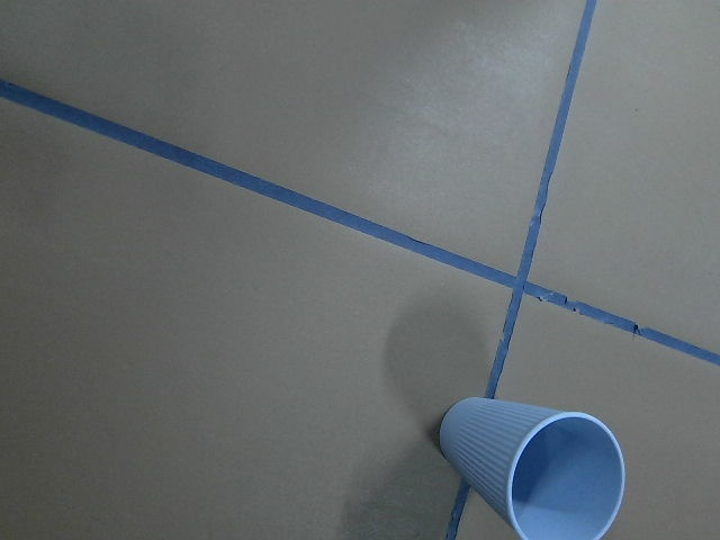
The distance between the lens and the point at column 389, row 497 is 15 inches.
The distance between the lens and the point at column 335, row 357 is 14 inches.
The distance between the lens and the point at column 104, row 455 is 12 inches.
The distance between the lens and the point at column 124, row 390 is 13 inches.
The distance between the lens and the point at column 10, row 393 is 12 inches.
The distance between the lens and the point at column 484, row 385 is 16 inches.
